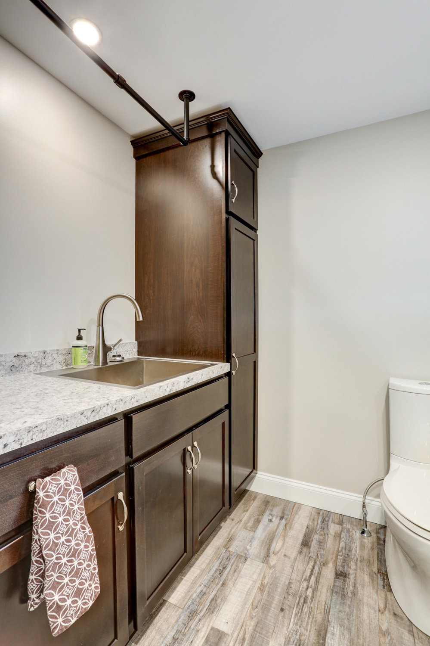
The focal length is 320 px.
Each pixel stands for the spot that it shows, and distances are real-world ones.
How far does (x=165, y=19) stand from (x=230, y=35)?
0.26m

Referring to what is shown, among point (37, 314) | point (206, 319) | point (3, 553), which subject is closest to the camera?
point (3, 553)

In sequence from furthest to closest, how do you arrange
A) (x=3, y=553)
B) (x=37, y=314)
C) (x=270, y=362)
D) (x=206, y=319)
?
(x=270, y=362), (x=206, y=319), (x=37, y=314), (x=3, y=553)

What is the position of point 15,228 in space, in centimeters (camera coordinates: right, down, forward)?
(-83, -39, 135)

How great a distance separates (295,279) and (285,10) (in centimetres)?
126

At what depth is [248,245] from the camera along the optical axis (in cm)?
200

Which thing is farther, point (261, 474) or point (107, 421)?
point (261, 474)

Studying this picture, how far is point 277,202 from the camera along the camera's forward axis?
2113 millimetres

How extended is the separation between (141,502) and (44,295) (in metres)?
0.98

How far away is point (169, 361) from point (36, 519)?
3.58 ft

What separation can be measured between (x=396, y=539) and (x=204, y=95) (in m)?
2.18

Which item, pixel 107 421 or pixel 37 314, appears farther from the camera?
pixel 37 314

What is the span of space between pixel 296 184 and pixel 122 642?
2301 millimetres

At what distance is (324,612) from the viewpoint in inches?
50.3

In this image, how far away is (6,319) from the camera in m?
1.32

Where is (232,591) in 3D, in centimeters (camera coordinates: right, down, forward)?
(7, 114, 137)

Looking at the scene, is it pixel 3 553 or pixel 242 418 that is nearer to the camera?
pixel 3 553

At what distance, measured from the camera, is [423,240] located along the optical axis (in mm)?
1742

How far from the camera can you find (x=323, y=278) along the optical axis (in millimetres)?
1985

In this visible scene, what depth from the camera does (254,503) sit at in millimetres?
2039

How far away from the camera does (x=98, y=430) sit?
92 cm

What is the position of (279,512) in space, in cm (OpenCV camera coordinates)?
(39, 114, 195)

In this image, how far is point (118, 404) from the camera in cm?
98
